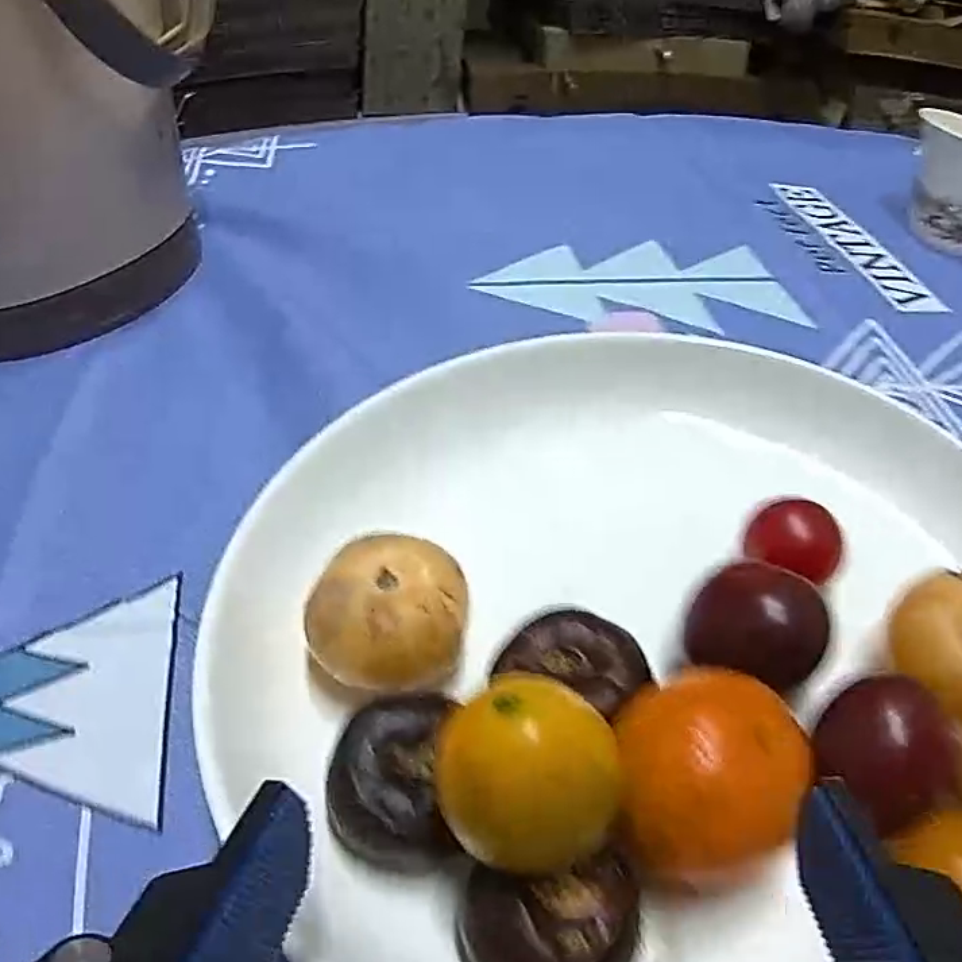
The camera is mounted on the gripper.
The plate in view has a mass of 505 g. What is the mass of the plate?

505 g

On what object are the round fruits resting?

On a plate

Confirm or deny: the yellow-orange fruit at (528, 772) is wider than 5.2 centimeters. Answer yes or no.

No

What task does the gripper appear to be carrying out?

Picking up fruit

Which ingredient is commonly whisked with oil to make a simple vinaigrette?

Vinegar

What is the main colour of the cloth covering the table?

Blue

